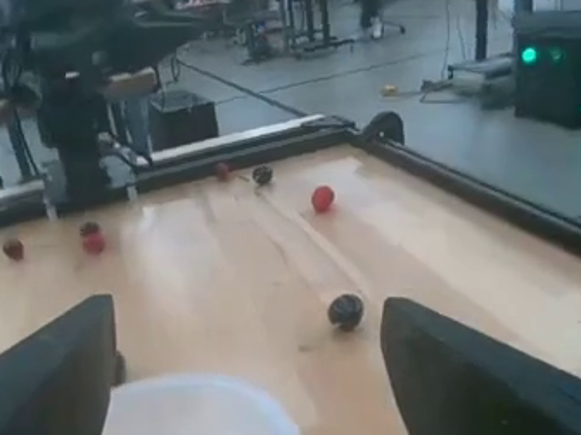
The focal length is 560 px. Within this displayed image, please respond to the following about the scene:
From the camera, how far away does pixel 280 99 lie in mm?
4393

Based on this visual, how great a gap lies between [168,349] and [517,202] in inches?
13.37

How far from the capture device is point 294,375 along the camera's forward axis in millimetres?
365

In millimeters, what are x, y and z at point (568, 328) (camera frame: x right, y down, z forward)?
(175, 72, 385)

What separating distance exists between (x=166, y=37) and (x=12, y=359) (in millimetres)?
538

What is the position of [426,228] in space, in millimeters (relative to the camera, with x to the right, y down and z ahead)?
(122, 11, 542)

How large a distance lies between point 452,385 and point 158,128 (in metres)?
2.708

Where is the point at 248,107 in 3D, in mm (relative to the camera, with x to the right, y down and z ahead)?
(-330, -812, 4177)

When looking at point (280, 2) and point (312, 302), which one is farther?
point (280, 2)

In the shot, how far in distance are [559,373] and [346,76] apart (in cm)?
495.2

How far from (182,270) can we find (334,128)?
0.381m

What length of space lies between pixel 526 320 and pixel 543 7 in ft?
13.328

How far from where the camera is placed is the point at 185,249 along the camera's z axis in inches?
22.17

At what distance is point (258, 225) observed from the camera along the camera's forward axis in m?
0.596

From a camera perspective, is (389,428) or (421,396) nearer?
(421,396)

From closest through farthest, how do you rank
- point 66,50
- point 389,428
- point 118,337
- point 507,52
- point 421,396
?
point 421,396
point 389,428
point 118,337
point 66,50
point 507,52

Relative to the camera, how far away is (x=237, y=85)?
4.623 m

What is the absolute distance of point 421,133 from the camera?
3668 millimetres

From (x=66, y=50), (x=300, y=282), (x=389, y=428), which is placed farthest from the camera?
(x=66, y=50)

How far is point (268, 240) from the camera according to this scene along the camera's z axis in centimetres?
55.7

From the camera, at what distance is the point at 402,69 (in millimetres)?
4768

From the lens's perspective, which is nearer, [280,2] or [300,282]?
[300,282]

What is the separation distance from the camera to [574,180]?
271.8 centimetres
